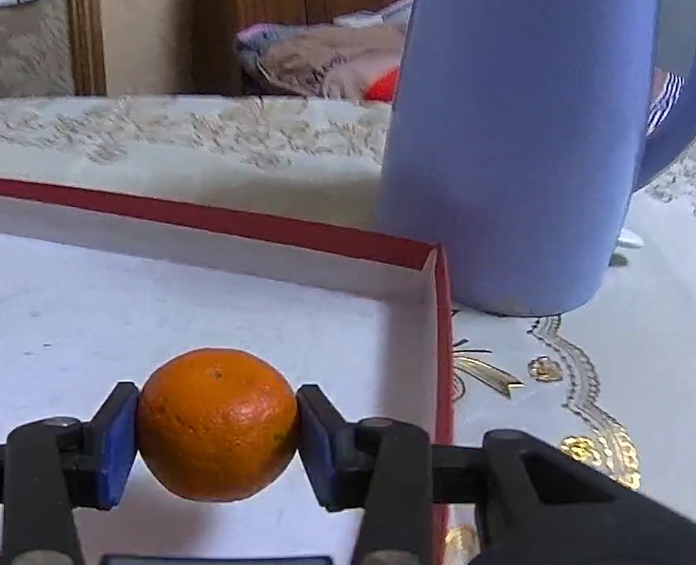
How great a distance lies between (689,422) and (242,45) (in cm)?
98.3

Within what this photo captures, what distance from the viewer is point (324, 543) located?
0.617 ft

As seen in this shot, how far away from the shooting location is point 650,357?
29.2 cm

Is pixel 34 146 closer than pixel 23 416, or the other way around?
pixel 23 416

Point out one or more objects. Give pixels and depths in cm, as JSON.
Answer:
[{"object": "round orange mandarin", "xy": [218, 424], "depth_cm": 12.2}]

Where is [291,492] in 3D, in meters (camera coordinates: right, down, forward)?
(-0.018, 0.076, 0.204)

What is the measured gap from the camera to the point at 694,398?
269mm

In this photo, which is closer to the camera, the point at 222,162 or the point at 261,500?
the point at 261,500

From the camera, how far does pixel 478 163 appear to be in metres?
0.286

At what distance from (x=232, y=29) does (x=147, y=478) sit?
3.362 ft

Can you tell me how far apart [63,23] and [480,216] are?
884 mm

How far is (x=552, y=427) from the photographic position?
24.6 centimetres

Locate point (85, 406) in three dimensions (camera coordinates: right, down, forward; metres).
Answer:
(-0.103, 0.051, 0.219)

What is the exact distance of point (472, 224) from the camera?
29.8cm

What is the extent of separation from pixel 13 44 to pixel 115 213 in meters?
0.751

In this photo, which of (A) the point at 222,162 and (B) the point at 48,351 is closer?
(B) the point at 48,351

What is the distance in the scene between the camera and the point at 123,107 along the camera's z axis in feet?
1.622

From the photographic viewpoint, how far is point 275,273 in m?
0.298
